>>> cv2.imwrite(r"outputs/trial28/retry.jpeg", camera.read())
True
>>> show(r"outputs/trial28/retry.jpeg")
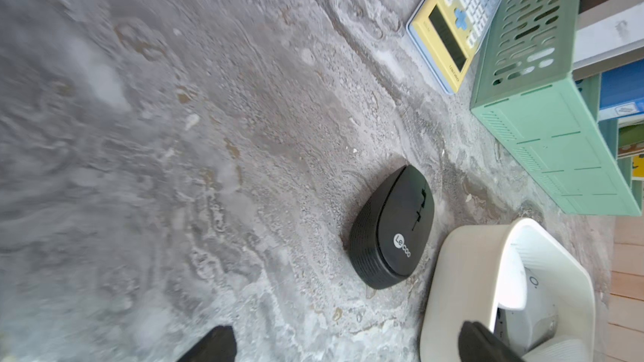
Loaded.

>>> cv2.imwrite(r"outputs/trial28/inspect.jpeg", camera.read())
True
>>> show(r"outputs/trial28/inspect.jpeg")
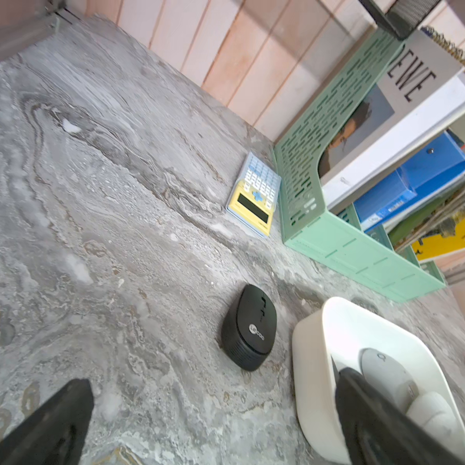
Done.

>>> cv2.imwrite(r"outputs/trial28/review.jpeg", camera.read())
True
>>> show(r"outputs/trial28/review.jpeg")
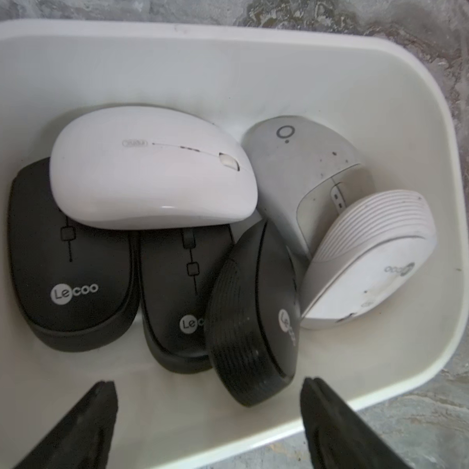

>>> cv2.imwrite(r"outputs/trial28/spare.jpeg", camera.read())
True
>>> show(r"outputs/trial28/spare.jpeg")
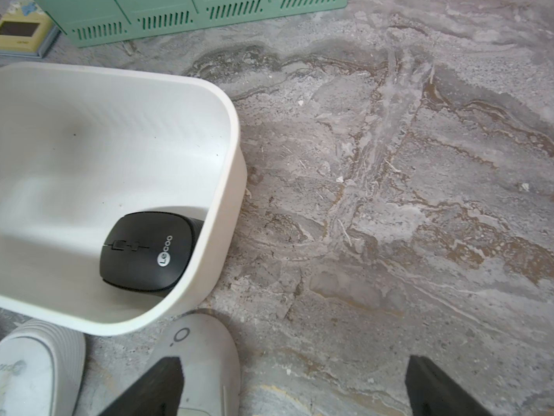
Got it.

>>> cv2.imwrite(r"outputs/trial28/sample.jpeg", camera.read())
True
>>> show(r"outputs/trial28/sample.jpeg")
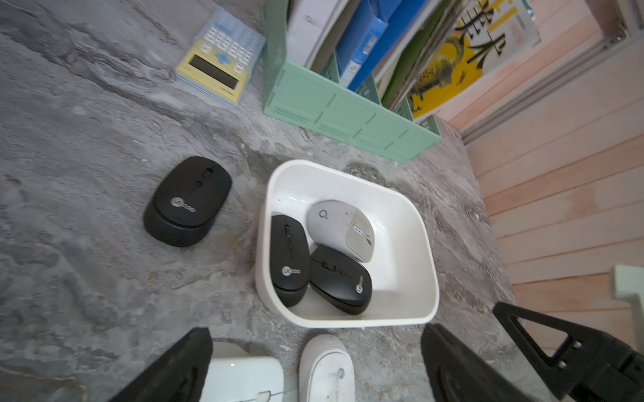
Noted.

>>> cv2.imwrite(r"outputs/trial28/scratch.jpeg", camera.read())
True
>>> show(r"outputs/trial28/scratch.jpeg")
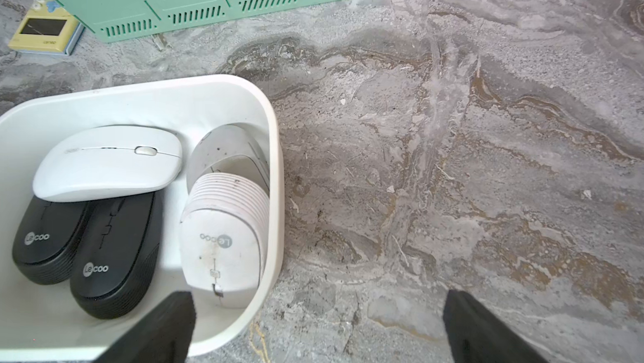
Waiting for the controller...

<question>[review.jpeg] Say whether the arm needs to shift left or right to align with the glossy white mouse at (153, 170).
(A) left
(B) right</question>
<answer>(A)</answer>
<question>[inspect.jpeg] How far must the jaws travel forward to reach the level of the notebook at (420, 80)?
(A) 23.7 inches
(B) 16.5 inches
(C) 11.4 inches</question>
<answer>(C)</answer>
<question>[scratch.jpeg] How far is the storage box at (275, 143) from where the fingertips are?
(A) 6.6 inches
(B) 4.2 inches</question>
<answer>(B)</answer>
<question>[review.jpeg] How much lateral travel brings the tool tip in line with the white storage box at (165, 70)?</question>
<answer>0.7 inches to the left</answer>
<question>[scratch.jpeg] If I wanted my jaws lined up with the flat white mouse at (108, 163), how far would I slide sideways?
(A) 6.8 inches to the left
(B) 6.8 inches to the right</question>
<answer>(A)</answer>
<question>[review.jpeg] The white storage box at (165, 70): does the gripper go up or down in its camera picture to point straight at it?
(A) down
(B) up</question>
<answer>(B)</answer>
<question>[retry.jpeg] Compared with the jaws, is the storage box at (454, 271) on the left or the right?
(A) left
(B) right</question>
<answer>(B)</answer>
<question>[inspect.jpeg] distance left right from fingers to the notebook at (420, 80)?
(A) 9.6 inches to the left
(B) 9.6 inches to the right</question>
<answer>(B)</answer>
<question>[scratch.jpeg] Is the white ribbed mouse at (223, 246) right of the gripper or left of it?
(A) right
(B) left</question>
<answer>(B)</answer>
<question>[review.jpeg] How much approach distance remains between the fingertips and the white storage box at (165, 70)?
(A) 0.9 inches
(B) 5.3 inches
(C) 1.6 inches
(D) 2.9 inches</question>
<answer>(D)</answer>
